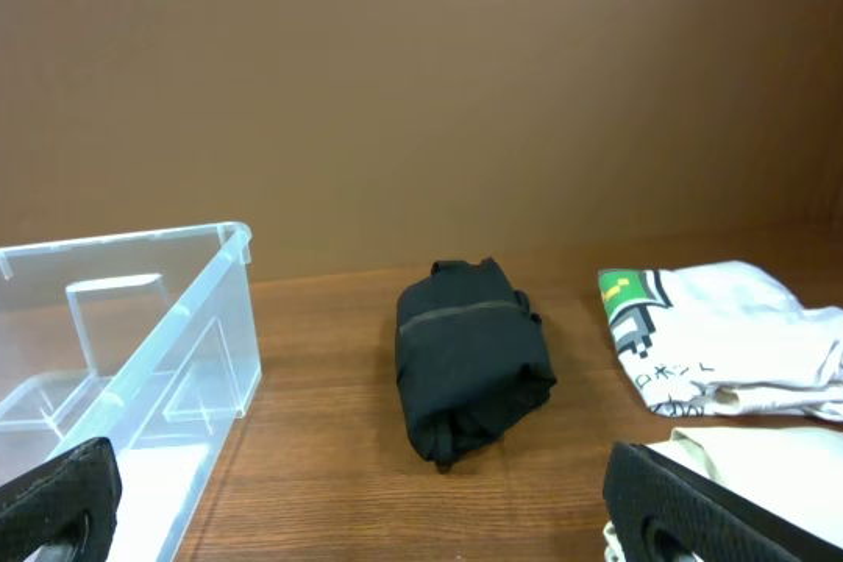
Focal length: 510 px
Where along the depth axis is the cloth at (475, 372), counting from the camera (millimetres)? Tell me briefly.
Roughly 321 mm.

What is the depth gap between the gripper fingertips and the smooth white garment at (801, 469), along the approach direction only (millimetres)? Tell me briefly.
Roughly 99 mm.

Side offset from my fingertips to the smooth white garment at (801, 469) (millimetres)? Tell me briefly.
Around 191 mm right.

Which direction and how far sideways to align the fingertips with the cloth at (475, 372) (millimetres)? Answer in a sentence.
My estimate is 62 mm right.

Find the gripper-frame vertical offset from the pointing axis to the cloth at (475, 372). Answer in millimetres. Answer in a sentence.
The gripper should go 116 mm down.

